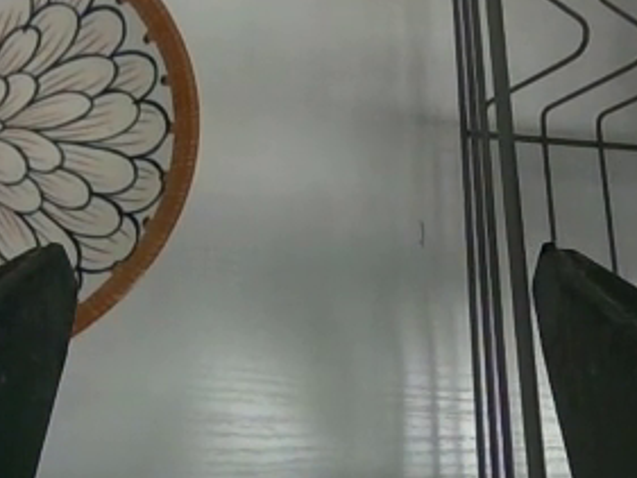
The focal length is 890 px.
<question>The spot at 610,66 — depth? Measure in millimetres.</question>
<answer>About 453 millimetres</answer>
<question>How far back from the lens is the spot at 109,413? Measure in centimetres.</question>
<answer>About 36.0 centimetres</answer>
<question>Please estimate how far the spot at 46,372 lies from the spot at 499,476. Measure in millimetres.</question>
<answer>About 291 millimetres</answer>
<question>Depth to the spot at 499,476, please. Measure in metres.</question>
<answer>About 0.388 metres</answer>
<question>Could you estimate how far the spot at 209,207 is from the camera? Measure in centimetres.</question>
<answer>About 38.7 centimetres</answer>
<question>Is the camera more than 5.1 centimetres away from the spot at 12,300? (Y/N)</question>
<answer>Y</answer>
